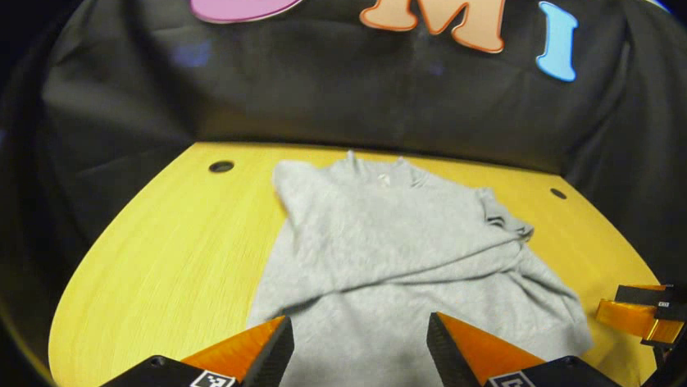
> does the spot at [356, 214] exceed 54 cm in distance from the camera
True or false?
false
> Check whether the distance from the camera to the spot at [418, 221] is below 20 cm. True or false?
false
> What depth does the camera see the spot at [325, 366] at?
The spot at [325, 366] sits about 18.0 cm away.
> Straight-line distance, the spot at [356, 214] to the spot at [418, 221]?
Close to 8.7 cm.
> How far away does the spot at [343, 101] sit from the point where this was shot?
It's roughly 50.3 cm from the lens.
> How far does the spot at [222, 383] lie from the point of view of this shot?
Close to 5.8 cm.
